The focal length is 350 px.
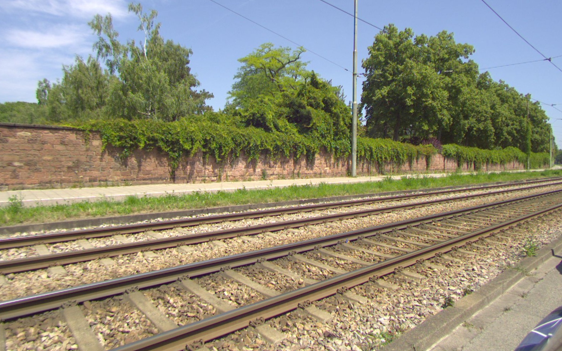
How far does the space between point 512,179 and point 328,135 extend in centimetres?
1482

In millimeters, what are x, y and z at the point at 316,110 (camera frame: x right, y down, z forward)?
(2155, -3851, 21293)

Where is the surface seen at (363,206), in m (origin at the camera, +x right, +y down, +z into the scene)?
(2.75, 0.99, 11.91)

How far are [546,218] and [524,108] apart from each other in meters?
75.5

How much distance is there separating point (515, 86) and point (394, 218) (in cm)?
7826

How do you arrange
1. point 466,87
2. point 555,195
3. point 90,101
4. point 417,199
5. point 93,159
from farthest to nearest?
1. point 466,87
2. point 90,101
3. point 555,195
4. point 417,199
5. point 93,159

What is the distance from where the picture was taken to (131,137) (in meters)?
13.2

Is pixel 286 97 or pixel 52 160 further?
pixel 286 97

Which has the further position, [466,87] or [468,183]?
[466,87]

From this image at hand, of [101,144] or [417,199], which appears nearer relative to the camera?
[101,144]

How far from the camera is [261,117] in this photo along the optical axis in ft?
61.1

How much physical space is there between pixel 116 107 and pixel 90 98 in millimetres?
11116

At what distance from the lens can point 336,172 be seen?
75.5ft

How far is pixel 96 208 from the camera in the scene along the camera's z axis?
7676 millimetres

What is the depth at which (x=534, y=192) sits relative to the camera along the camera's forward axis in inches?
698

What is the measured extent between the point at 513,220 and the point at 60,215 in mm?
10203

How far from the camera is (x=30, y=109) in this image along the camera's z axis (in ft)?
230

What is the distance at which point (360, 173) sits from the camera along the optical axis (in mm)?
24950

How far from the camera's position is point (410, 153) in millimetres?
30254

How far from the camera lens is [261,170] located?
718 inches

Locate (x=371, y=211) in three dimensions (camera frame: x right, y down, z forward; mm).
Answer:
(2550, 972, 10091)

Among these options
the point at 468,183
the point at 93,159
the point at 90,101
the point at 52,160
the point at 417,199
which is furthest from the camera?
the point at 90,101

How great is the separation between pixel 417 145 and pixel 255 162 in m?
19.1
